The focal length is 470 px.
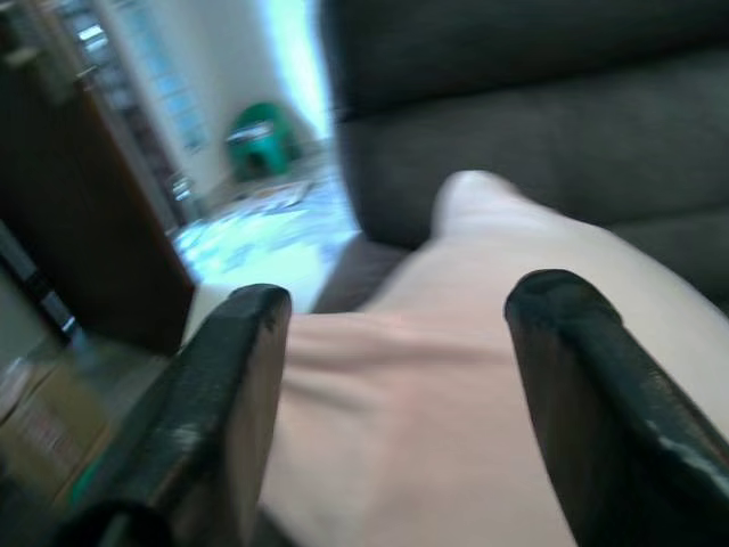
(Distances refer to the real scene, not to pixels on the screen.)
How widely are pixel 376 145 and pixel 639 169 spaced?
33.2cm

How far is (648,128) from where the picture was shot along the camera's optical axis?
55.1 centimetres

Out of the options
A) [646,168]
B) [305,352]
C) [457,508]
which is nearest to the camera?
[457,508]

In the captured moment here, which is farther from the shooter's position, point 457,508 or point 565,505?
point 457,508

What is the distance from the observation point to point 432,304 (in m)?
0.263

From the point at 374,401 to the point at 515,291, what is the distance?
0.462 feet

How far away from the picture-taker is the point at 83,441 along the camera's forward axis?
0.930 metres

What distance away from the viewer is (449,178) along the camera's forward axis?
23.75 inches

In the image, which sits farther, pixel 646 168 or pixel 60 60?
pixel 60 60

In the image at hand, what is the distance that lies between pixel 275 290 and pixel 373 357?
0.144 m

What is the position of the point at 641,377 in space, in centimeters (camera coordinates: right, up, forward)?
(3.8, -1.5, 6.3)

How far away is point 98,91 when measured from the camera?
100.6cm

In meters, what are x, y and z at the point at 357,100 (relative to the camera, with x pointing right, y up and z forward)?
(-0.014, 0.233, 0.640)

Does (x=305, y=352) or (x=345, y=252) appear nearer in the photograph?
(x=305, y=352)

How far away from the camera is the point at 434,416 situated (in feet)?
0.710

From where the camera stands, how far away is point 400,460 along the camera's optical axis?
0.689 feet

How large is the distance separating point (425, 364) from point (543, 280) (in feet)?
0.463

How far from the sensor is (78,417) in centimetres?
93.0

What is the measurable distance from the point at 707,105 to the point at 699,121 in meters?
0.019

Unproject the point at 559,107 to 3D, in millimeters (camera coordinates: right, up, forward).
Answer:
(239, 201, 572)

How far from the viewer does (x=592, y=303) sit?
0.080 metres

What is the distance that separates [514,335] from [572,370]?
0.031 metres

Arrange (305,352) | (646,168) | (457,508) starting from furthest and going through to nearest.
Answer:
1. (646,168)
2. (305,352)
3. (457,508)
